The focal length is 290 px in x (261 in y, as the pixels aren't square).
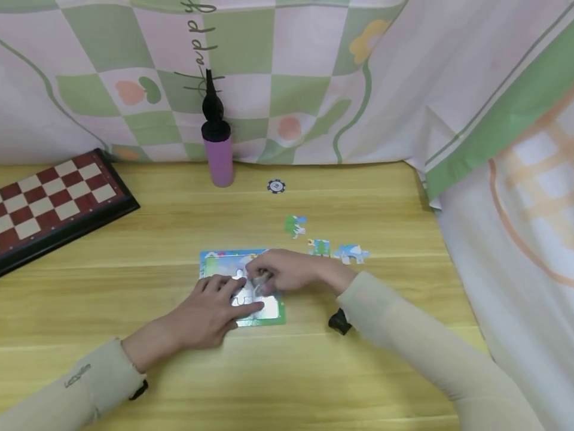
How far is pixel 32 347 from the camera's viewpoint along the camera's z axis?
0.415 m

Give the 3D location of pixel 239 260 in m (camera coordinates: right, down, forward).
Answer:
(-0.089, 0.094, 0.532)

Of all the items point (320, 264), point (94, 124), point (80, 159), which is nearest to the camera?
point (320, 264)

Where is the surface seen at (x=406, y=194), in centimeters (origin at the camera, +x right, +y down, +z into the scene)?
(25.8, -5.0, 65.2)

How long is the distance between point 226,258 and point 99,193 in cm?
27.9

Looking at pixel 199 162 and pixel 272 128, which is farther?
pixel 199 162

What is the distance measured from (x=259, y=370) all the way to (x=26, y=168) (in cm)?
60.5

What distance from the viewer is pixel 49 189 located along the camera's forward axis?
50.3 centimetres

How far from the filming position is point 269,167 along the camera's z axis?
650 mm

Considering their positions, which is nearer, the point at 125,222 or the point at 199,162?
the point at 125,222

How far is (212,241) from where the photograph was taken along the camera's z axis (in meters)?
0.544

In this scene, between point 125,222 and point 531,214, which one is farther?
point 125,222

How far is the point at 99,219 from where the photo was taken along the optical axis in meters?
0.510

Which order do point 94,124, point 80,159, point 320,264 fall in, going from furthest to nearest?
point 80,159, point 94,124, point 320,264

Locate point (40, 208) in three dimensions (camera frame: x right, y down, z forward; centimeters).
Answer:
(-45.4, -1.5, 48.1)

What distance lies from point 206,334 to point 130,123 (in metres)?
0.414

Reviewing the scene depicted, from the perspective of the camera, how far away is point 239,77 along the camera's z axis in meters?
0.405

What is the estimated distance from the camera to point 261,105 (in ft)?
1.480

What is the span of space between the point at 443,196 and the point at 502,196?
0.124 metres

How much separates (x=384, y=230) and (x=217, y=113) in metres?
0.405

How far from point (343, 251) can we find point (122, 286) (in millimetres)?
411

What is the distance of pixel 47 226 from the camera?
0.468 meters

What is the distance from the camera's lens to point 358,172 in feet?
2.192
